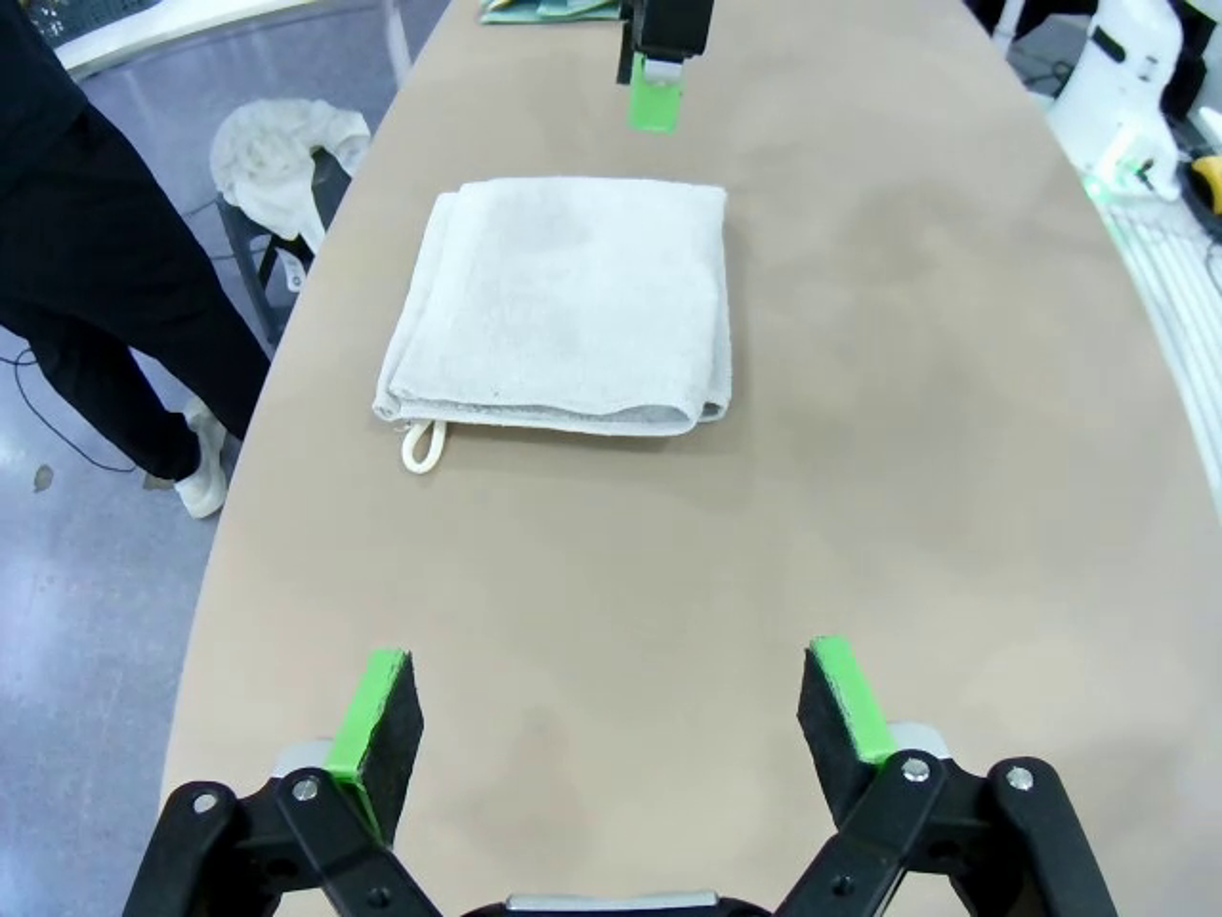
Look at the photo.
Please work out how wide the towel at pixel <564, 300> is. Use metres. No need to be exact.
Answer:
About 0.19 m across.
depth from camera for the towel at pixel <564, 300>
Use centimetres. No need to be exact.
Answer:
About 38 cm from the camera.
